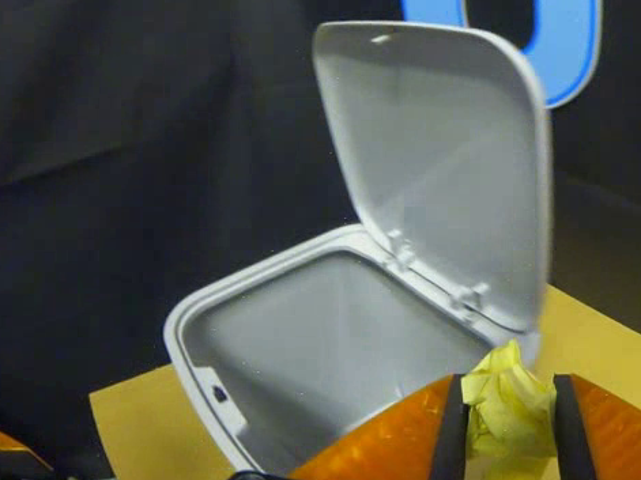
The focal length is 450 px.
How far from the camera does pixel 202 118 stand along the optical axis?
0.777 m

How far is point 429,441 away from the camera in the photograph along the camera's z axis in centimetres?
10.3

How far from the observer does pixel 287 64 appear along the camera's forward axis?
2.365ft

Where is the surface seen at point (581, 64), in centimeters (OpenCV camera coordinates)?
(23.1, -19.0, 31.8)

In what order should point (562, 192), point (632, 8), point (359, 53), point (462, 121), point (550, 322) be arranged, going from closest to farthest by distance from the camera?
point (462, 121) < point (359, 53) < point (632, 8) < point (562, 192) < point (550, 322)

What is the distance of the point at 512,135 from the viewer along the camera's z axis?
0.506ft

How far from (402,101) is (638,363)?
1.664 feet

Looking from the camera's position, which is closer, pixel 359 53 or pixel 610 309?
pixel 359 53

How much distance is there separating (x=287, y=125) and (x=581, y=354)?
651mm

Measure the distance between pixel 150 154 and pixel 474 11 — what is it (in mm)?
674

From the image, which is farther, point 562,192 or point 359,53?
point 562,192

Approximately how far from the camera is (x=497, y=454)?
0.126 meters

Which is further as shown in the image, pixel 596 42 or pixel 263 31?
pixel 263 31

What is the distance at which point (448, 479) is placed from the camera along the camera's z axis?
0.083 m

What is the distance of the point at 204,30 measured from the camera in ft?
2.213

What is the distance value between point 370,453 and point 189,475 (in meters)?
0.551

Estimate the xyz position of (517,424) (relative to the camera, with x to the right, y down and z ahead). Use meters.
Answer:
(0.058, 0.072, 0.121)

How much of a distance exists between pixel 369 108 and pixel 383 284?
163 millimetres

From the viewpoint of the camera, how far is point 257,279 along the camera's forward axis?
12.58 inches

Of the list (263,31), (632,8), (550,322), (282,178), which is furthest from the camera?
(282,178)

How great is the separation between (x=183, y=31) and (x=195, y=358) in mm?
653

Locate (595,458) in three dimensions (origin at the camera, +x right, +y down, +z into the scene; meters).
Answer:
(0.058, 0.063, 0.076)

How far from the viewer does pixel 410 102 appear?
0.665 ft
